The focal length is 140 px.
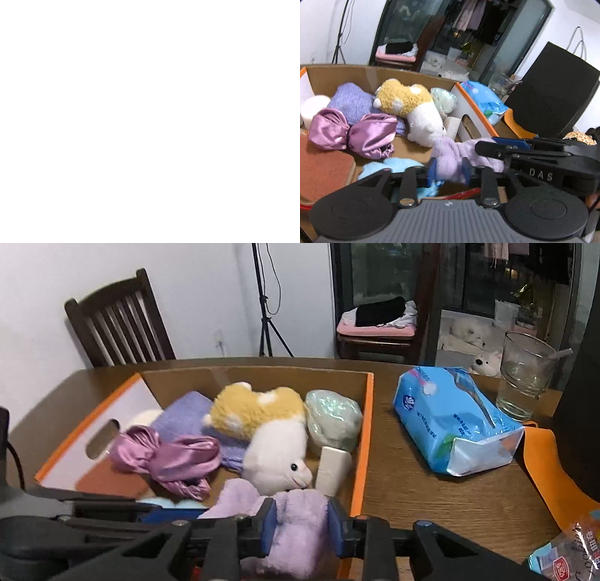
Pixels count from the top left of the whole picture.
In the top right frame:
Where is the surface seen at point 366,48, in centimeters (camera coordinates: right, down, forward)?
(-92.7, -82.3, 124.1)

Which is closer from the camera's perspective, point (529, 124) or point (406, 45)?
point (529, 124)

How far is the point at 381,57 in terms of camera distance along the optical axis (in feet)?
3.581

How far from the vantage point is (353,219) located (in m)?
0.038

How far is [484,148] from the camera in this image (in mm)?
154

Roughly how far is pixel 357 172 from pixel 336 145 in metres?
0.043

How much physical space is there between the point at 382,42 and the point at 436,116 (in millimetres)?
1631

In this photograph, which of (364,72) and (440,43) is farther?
(440,43)

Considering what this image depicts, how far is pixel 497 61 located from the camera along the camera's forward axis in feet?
6.772

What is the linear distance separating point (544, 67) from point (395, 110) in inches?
18.79

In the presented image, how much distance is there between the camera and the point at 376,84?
0.774ft

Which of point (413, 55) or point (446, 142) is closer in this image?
point (446, 142)

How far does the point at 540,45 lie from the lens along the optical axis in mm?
1903

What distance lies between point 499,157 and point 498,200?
83mm

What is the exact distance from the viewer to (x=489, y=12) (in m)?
2.281

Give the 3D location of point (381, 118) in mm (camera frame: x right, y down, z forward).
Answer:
(-88, -4, 169)

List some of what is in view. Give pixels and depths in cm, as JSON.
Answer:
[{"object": "black bag", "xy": [551, 90], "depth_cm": 36.1}, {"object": "satin purple bow", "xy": [352, 132], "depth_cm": 13.8}, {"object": "lilac knit", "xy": [352, 99], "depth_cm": 17.8}, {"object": "cardboard box", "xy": [475, 115], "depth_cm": 25.2}, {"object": "fluffy lilac plush", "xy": [450, 160], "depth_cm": 14.2}]

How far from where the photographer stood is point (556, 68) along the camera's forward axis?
0.345 m
